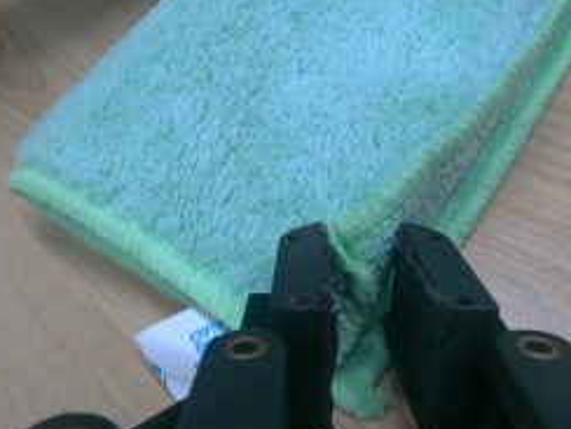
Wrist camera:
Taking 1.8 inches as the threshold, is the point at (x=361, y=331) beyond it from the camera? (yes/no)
yes
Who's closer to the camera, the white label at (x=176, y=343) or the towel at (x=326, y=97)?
the white label
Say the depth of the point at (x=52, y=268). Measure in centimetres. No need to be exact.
15 centimetres
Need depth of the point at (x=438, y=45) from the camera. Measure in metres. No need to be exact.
0.13 metres
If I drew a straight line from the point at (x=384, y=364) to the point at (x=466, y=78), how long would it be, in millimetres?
71 millimetres
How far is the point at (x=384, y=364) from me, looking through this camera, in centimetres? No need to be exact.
9 centimetres
